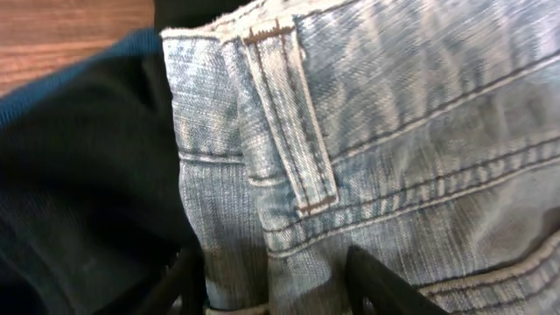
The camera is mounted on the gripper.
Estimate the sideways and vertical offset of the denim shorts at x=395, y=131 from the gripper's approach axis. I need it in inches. Right by 1.5 inches and up by 1.6 inches.
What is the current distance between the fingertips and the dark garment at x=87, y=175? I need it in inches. 2.7 inches.
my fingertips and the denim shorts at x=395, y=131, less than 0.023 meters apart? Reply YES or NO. NO.
